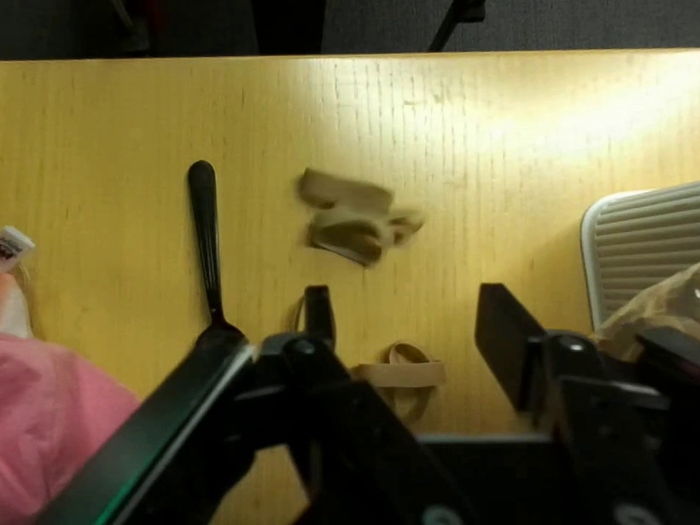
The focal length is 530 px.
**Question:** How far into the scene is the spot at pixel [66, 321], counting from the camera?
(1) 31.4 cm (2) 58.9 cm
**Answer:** 1

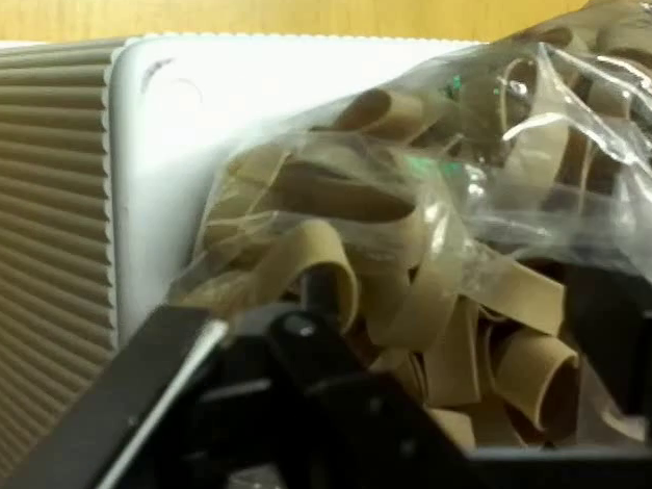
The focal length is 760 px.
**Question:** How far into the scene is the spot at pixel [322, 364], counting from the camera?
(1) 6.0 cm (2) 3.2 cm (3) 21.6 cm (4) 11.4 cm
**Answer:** 4

